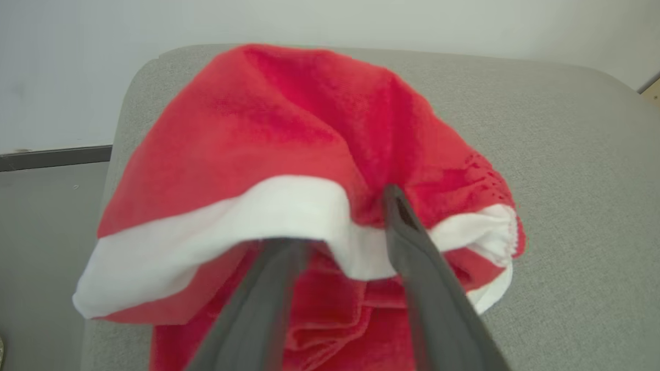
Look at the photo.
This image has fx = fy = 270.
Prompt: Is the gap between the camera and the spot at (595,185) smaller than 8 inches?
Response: No.

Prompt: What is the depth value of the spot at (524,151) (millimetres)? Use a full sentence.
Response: From the lens, the spot at (524,151) is about 290 millimetres away.

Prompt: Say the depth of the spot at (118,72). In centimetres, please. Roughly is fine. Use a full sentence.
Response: From where the picture was taken, the spot at (118,72) is about 46 centimetres away.

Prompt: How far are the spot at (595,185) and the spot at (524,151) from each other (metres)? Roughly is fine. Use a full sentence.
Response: A string stretched from the spot at (595,185) to the spot at (524,151) would measure 0.09 metres.

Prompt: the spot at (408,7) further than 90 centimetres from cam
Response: No.

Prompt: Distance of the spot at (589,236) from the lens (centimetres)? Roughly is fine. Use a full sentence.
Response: The range from the camera to the spot at (589,236) is 25 centimetres.

